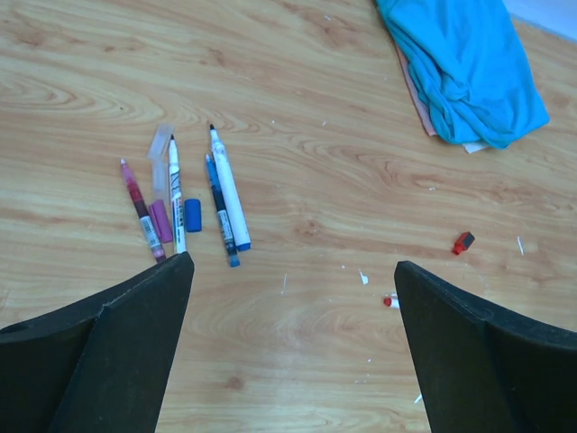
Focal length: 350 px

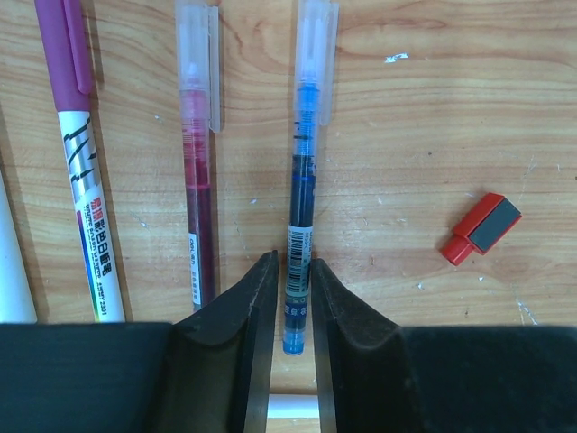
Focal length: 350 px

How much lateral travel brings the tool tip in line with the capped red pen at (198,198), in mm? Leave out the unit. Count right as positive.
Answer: -36
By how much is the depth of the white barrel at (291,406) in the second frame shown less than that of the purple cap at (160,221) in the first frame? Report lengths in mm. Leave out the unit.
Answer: 172
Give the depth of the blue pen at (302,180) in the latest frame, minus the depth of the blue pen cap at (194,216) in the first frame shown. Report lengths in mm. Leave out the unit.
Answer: -205
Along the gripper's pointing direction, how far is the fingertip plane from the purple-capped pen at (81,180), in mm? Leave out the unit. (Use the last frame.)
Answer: 9
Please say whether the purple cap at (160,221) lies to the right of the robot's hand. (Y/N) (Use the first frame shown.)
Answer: N.
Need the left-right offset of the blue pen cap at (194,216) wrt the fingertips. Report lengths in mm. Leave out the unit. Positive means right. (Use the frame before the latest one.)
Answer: -99
